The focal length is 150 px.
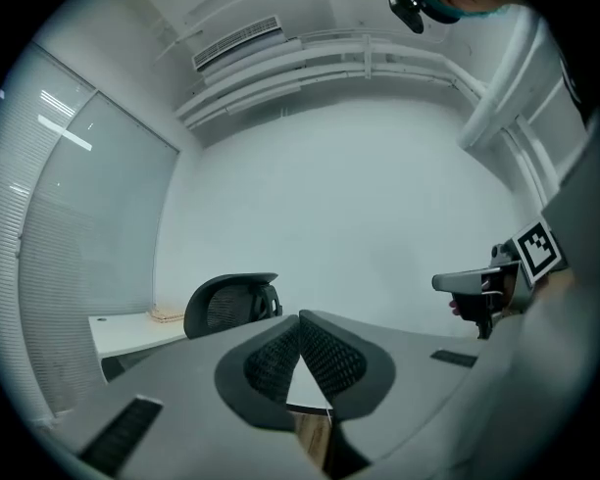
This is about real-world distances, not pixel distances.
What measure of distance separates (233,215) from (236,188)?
250mm

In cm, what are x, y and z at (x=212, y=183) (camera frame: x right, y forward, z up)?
(-86.4, 128.0, 56.0)

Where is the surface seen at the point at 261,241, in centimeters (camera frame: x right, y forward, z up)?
(-26.9, 100.5, -1.0)

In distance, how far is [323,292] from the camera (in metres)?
0.838

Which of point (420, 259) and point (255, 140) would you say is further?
point (255, 140)

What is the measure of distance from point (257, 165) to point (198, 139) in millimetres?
1057

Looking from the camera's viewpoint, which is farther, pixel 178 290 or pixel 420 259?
pixel 178 290

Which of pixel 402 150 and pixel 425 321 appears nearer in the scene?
pixel 425 321

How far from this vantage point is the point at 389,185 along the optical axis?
0.871m

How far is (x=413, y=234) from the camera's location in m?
0.777

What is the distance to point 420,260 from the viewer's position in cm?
74.0

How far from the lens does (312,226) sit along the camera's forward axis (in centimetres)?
93.9

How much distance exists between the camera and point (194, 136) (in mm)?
1321

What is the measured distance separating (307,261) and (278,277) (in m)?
0.211

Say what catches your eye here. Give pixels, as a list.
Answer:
- desk (132, 334)

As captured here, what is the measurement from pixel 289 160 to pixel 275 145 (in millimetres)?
262

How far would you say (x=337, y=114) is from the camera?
1.108 meters

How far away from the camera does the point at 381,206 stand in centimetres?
85.9
